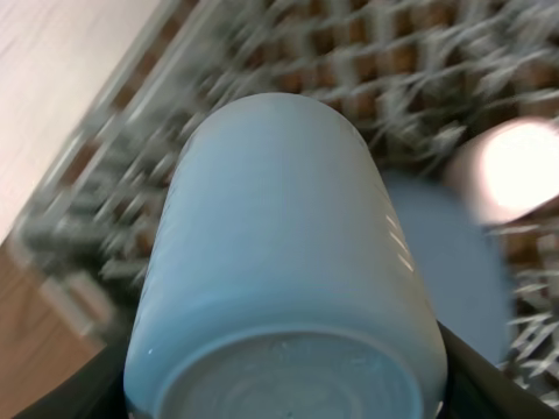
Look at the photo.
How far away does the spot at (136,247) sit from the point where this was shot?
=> About 43.6 cm.
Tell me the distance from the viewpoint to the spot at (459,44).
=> About 33.7 cm.
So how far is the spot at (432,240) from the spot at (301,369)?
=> About 20.3 cm.
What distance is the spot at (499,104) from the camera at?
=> About 33.1 cm.
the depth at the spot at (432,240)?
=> About 24.5 cm.
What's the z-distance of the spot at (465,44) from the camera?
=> About 33.6 cm.
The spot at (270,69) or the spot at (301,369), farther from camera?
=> The spot at (270,69).
